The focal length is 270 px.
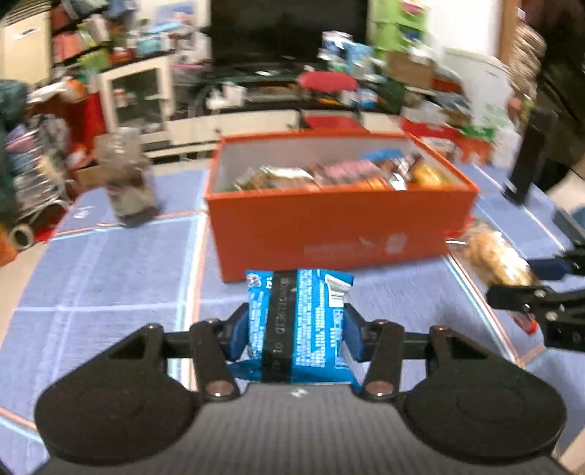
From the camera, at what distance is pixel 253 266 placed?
0.27 m

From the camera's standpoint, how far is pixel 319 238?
0.26 m

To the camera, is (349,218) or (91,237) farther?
(91,237)

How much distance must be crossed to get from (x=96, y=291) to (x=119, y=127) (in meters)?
1.64

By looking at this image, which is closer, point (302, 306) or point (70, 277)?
point (302, 306)

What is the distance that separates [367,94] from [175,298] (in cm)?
153.7

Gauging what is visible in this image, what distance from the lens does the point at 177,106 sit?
1.36 metres

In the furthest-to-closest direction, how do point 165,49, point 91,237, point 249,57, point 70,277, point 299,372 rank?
point 249,57 > point 165,49 > point 91,237 > point 70,277 > point 299,372

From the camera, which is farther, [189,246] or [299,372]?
[189,246]

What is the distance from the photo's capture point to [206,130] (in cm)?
136.8

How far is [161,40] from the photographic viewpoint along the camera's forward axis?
3.534 feet

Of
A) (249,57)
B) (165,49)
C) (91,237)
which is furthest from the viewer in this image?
(249,57)

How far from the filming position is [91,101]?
1.09m

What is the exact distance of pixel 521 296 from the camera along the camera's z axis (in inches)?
5.46

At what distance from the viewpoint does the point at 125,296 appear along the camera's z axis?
0.847 feet

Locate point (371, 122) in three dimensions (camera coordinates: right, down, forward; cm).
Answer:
(41.4, -70.9, 146.6)

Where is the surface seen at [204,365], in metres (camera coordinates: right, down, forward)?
(-0.027, 0.034, 0.068)

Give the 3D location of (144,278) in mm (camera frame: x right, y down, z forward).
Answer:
(-184, 42, 280)

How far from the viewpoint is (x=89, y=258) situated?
0.30 metres

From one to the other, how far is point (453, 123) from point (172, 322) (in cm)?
189.7

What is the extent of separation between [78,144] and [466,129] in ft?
8.00

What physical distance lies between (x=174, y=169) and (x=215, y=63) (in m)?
0.74

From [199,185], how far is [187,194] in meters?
0.03
